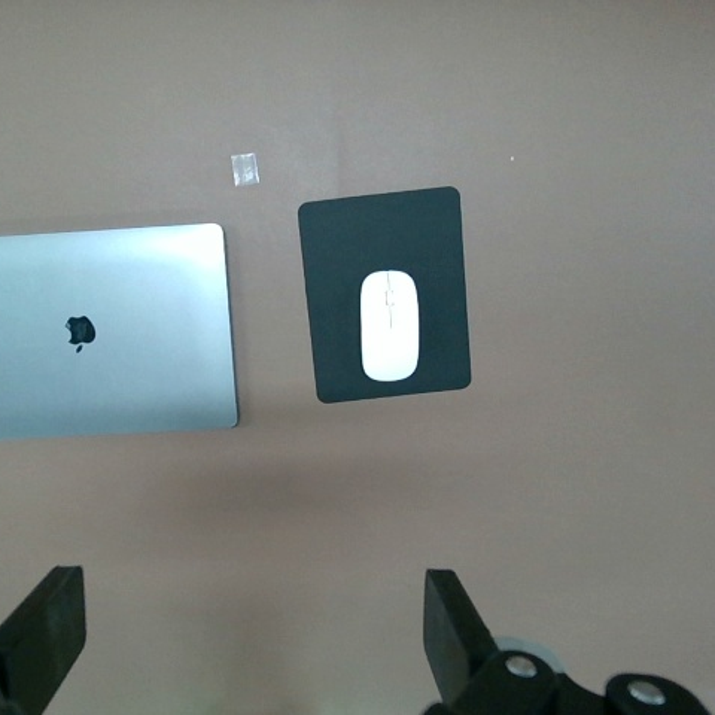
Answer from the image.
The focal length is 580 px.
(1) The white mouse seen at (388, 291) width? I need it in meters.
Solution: 0.058 meters
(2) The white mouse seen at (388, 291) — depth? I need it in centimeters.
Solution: 58.5 centimeters
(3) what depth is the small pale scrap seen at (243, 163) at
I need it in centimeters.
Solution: 56.9 centimeters
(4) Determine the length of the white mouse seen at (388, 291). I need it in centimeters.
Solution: 11.2 centimeters
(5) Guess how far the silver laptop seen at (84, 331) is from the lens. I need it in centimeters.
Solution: 59.0 centimeters
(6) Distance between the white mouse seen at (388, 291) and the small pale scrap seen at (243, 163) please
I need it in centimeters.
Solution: 19.2 centimeters
